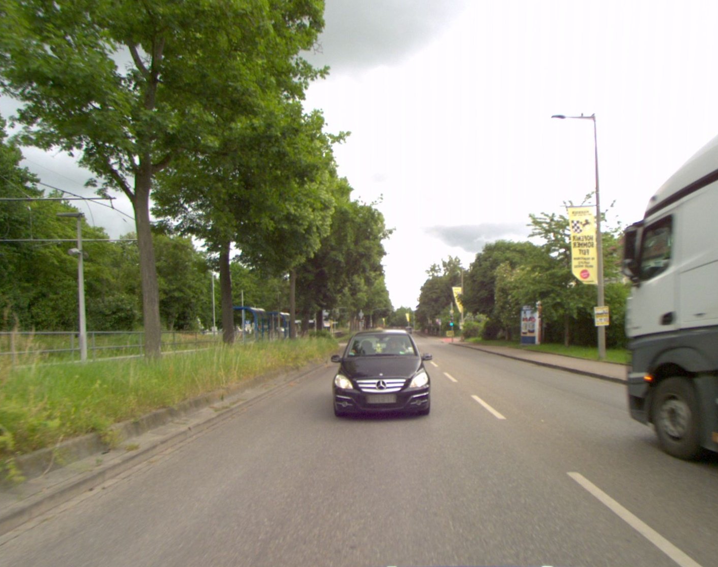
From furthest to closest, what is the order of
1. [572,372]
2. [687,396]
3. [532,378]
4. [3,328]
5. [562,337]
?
[562,337] > [3,328] > [572,372] > [532,378] > [687,396]

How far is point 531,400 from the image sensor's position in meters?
10.3

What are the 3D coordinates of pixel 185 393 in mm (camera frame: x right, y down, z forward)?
(-3203, 2072, 8684)

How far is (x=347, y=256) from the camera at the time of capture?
2900 cm

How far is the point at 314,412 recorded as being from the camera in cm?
948

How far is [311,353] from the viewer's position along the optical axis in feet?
67.3

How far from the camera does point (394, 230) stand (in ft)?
97.5

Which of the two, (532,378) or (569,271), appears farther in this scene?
(569,271)

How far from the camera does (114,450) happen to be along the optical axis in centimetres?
583

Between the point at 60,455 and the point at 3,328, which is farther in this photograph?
the point at 3,328

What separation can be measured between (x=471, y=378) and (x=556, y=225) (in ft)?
50.9

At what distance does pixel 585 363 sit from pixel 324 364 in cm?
1182

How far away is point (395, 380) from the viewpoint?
7659mm

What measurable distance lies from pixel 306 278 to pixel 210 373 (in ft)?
59.7

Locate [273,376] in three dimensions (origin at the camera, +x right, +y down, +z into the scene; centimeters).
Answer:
(-251, 285, 1381)

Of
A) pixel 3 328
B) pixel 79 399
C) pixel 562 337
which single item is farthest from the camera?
pixel 562 337

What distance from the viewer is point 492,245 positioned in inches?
1787

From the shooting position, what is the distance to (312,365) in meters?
20.0

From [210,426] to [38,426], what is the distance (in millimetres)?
2748

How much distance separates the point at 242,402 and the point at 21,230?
22.0 m

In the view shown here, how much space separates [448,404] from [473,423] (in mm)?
2304

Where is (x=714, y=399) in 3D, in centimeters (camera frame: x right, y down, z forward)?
(379, 123, 452)

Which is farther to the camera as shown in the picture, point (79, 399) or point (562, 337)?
point (562, 337)
